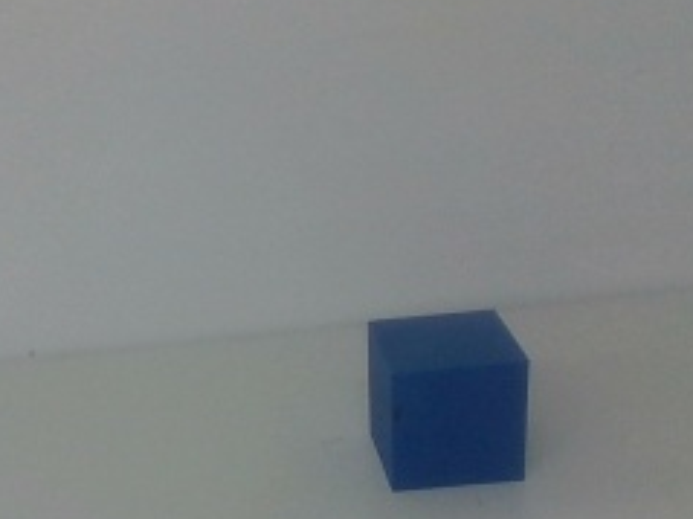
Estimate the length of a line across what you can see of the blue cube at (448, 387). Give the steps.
Real size ≈ 6.7 cm
Endpoints: (443, 313), (455, 481)
Apparent size = √((455 - 443)² + (481 - 313)²) = 168 px
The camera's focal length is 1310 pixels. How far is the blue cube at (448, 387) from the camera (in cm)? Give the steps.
Distance from the camera = focal length · real size / apparent size = 1310 · 6.7 / 168 = 52.2 cm
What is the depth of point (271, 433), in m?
0.549
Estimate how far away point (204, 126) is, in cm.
59.3
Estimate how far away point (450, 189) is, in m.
0.612
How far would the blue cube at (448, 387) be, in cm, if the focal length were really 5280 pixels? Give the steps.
Distance from the camera = focal length · real size / apparent size = 5280 · 6.7 / 168 = 210.6 cm
